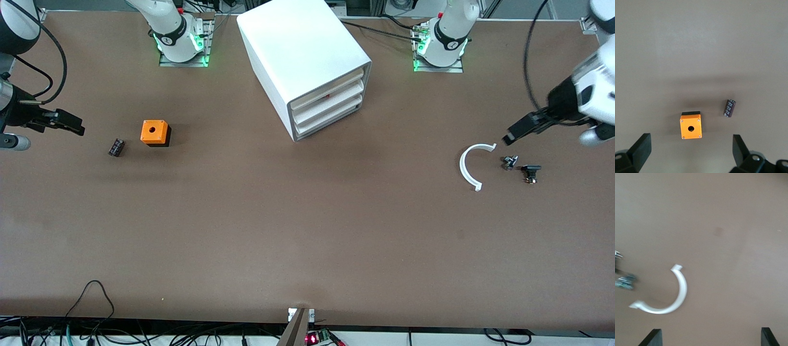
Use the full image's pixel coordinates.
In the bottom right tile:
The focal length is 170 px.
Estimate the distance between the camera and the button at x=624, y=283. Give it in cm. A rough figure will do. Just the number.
55
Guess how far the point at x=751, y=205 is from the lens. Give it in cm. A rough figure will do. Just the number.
56
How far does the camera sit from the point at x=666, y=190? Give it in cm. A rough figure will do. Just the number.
56
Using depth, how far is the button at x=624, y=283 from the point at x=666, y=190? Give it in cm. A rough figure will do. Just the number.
32
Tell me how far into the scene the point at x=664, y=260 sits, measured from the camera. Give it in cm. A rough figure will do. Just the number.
56
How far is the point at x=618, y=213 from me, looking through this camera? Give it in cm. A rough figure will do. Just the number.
56
